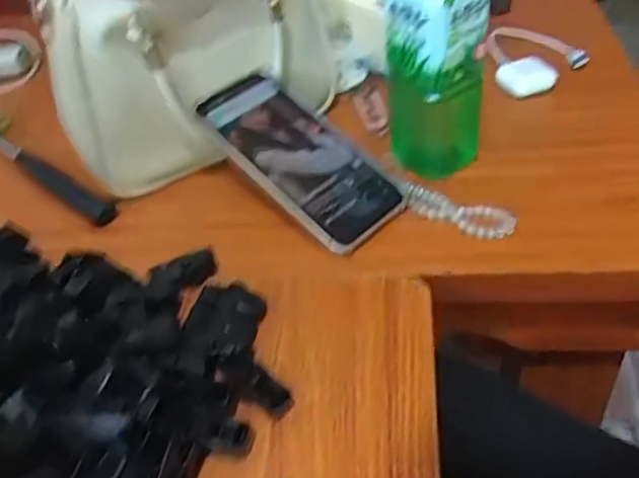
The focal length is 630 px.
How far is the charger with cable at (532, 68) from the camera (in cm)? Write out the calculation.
Edge pixels: (477, 55), (588, 55)
Actual size across the line of sight ≈ 10.8 cm
Size in pixels = 588 − 477 = 111 px
Distance = focal length × actual size ÷ size in pixels = 630 × 10.8 ÷ 111 = 61.3 cm
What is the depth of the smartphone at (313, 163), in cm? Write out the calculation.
Edge pixels: (225, 87), (377, 230)
Actual size across the line of sight ≈ 16.0 cm
Size in pixels = √((377 − 225)² + (230 − 87)²) = 209 px
Distance = focal length × actual size ÷ size in pixels = 630 × 16.0 ÷ 209 = 48.2 cm
